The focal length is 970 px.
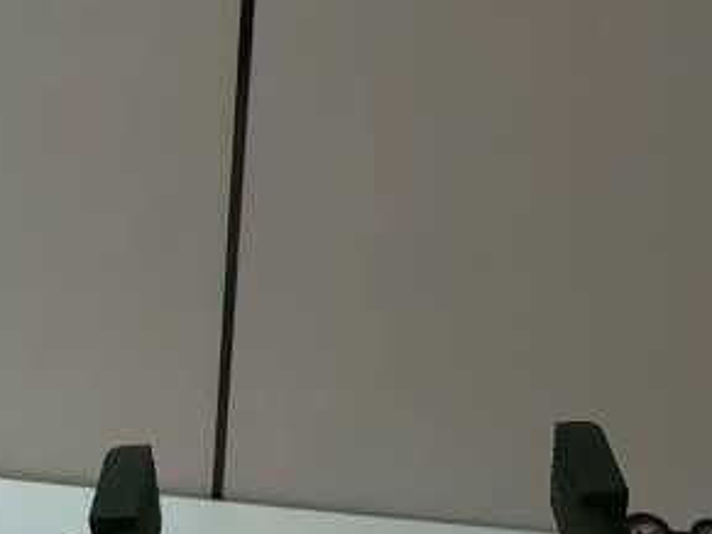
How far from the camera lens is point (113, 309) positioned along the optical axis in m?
0.36

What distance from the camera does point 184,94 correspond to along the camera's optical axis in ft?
1.01

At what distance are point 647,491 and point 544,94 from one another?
183 mm

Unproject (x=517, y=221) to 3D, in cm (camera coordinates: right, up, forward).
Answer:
(5.5, 1.6, 33.4)

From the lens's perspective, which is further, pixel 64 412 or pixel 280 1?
pixel 64 412

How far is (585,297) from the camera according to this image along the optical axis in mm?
351

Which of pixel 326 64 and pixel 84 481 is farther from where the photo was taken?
pixel 84 481

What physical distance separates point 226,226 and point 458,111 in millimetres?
90

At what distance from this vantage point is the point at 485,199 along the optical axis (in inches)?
12.96

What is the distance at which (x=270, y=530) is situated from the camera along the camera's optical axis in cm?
39.8

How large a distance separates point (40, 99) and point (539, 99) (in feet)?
0.53

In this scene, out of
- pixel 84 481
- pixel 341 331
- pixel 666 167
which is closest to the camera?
pixel 666 167

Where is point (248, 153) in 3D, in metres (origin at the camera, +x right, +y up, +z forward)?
(-0.036, 0.038, 0.321)

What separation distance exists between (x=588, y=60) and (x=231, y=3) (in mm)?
113

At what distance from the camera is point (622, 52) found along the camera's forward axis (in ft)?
0.98

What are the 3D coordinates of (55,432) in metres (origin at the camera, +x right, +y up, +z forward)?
(-0.121, -0.066, 0.389)

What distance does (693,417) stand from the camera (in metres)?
0.38

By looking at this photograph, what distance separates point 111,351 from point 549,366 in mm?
165

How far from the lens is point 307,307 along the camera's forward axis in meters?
0.35

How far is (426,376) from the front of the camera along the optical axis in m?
0.37

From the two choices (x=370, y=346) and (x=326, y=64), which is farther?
(x=370, y=346)

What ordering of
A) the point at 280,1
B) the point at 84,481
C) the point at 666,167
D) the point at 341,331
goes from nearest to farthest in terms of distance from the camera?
the point at 280,1 < the point at 666,167 < the point at 341,331 < the point at 84,481

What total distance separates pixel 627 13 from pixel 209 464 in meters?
0.24
